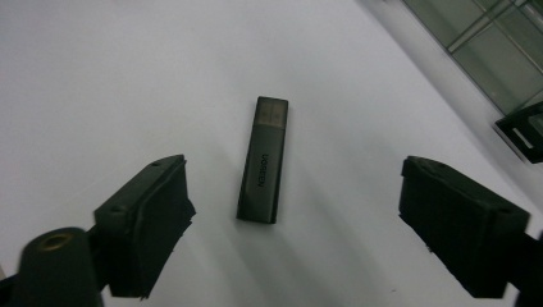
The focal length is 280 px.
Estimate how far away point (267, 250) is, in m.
0.13
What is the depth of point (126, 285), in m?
0.06
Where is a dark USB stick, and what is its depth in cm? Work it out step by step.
Position in the image: (259, 195)
Opposite edges: (256, 220), (271, 98)
Size in pixels = sqrt((271 - 256)**2 + (220 - 98)**2) = 123 px
Actual size ~ 5.9 cm
Distance = focal length * actual size / size in pixels = 280 * 5.9 / 123 = 13.4 cm
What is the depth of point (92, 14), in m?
0.15
